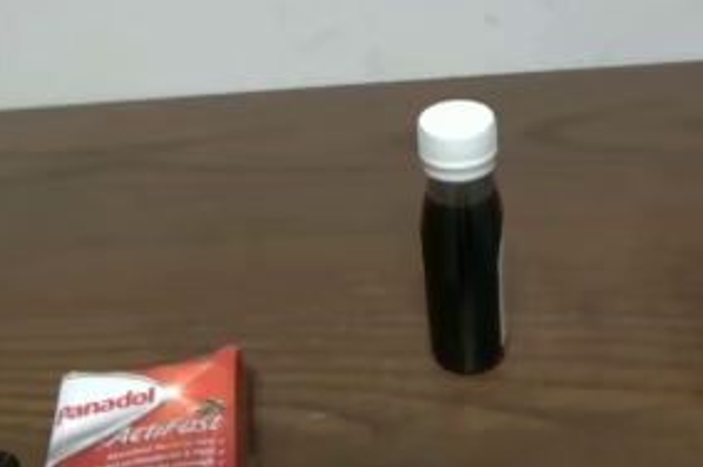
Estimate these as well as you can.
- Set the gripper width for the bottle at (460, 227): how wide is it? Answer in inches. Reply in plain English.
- A gripper closing on the bottle at (460, 227) needs an opening of about 1.2 inches.
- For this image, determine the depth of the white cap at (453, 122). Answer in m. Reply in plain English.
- The white cap at (453, 122) sits 0.303 metres from the camera.
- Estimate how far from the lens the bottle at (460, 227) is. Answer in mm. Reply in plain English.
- The bottle at (460, 227) has a depth from the camera of 314 millimetres.
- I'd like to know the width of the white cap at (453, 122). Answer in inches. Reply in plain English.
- The white cap at (453, 122) is approximately 1.1 inches in width.
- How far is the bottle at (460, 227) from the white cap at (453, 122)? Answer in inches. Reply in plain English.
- The direct distance between the bottle at (460, 227) and the white cap at (453, 122) works out to 1.6 inches.
